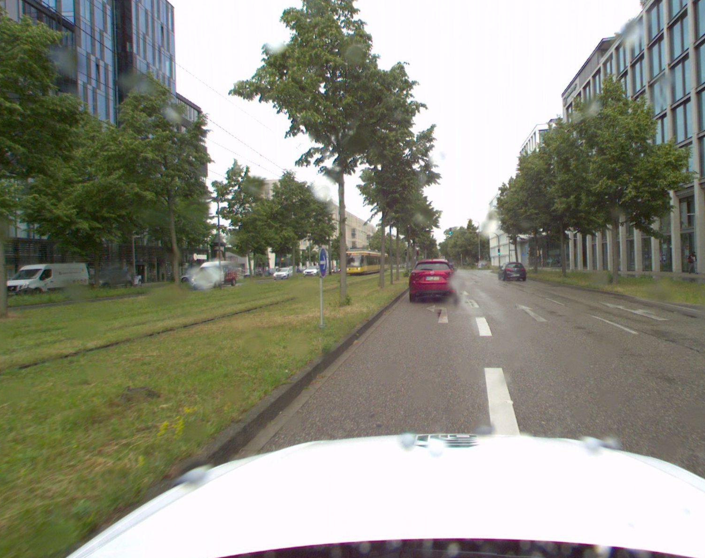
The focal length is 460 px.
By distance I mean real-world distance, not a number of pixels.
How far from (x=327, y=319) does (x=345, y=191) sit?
16.3ft

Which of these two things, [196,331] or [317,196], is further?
[317,196]

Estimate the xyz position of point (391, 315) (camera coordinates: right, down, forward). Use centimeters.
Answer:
(124, 106, 1345)

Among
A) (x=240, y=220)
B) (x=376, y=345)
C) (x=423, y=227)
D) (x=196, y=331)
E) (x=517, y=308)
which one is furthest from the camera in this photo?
(x=423, y=227)

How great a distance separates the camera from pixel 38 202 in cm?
3345

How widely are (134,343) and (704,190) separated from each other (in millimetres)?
37658

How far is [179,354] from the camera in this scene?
8.14m

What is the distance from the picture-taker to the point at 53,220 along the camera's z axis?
34039 mm

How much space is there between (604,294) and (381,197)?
39.3 feet

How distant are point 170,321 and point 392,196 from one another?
13.0 metres

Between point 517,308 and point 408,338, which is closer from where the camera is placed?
point 408,338

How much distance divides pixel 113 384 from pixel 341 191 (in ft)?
30.7

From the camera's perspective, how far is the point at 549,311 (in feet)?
42.4

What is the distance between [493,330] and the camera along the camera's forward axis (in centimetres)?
976

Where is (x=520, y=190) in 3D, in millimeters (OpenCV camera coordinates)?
(12745, -6505, 32356)

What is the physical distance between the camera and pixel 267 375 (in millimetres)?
5807

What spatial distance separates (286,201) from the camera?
4496 cm

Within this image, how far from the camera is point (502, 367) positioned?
6.40 metres

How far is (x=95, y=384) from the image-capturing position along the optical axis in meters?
6.52

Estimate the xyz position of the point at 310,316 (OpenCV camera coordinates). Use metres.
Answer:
(-0.99, 0.96, 12.52)

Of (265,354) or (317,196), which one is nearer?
(265,354)

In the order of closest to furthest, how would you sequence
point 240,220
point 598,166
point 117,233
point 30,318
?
point 30,318, point 598,166, point 240,220, point 117,233

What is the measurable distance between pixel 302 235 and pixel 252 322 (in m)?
34.8
